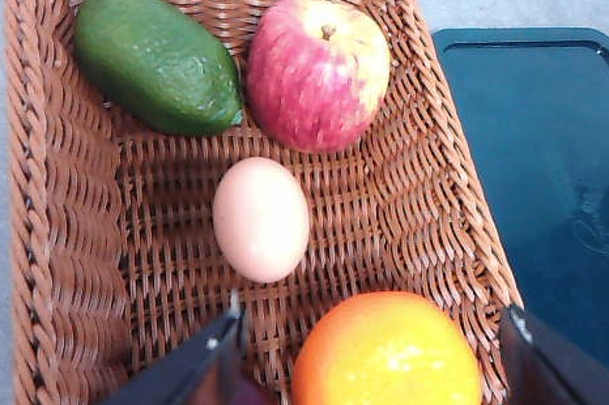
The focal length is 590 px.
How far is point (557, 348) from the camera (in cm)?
10.4
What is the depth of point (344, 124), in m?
0.29
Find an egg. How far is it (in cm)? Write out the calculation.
Location: (260, 217)
Endpoints: (260, 157), (260, 282)
Size in pixels = 282 - 157 = 125 px
Physical size ≈ 5.8 cm
Depth = focal length · physical size / size in pixels = 590 · 5.8 / 125 = 27.4 cm
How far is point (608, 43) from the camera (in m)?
0.45
